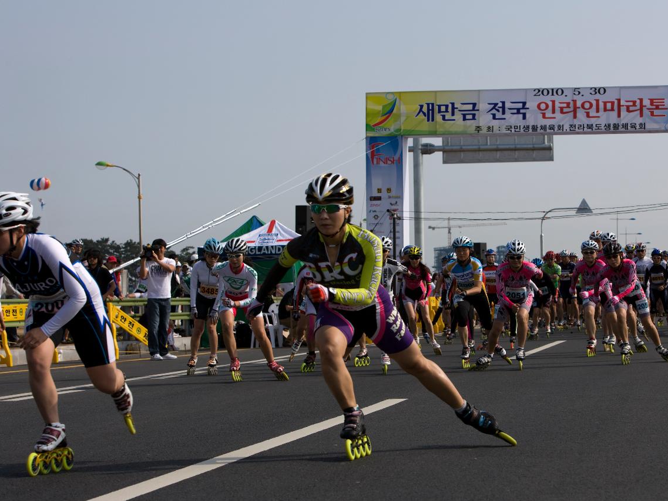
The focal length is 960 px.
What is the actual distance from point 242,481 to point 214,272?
7731mm

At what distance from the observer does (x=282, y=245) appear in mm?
26272

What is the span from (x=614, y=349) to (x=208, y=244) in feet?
29.2

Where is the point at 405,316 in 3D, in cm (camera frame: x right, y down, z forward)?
(139, 128, 1864)

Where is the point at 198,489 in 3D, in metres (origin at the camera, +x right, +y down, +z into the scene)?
(-0.77, 1.36, 5.46)

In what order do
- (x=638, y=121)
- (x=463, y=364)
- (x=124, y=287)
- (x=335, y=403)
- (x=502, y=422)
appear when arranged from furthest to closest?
1. (x=638, y=121)
2. (x=124, y=287)
3. (x=463, y=364)
4. (x=335, y=403)
5. (x=502, y=422)

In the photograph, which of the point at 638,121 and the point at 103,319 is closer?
the point at 103,319

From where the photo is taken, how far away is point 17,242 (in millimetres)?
6008

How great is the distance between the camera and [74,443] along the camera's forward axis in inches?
290

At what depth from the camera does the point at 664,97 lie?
42.2 m

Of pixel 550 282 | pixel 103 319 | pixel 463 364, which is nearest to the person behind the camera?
pixel 103 319

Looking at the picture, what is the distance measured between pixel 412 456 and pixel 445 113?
123 feet

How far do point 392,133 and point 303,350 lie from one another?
74.4ft

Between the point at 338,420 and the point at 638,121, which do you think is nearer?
the point at 338,420

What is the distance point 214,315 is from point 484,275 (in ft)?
23.0

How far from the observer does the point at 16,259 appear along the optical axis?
19.9 ft

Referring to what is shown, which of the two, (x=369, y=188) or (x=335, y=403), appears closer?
(x=335, y=403)

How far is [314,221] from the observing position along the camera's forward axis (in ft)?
21.4

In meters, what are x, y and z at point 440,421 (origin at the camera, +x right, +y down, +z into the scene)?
(0.90, 1.45, 8.14)

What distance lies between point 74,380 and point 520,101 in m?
32.7

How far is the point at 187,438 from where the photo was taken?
7524mm

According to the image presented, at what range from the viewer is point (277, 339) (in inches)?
941

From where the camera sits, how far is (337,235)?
6.36 metres
